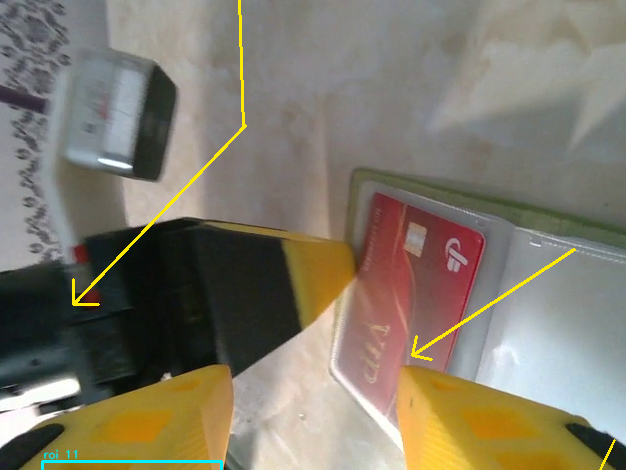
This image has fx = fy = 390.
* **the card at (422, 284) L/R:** right
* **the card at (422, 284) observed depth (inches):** 5.4
